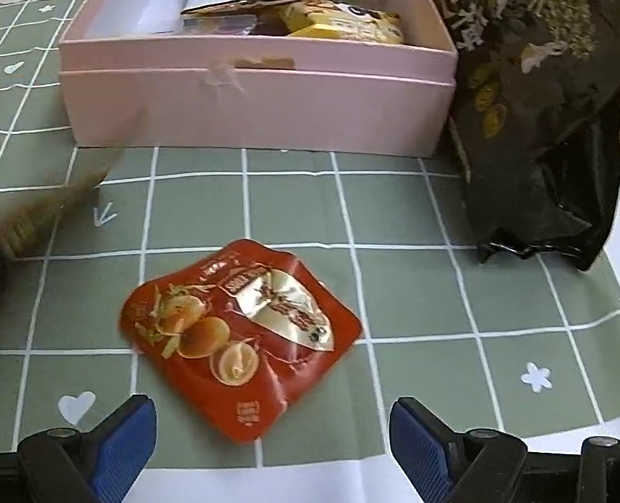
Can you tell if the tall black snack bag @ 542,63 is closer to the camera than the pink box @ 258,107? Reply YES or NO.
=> YES
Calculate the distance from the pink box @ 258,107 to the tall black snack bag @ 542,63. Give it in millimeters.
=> 138 mm
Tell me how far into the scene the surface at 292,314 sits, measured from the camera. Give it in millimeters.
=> 207 mm
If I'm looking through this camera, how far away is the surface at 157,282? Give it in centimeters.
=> 21.4 cm
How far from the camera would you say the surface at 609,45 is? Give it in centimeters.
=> 16.6 cm
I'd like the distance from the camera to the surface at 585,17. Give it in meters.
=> 0.180 m
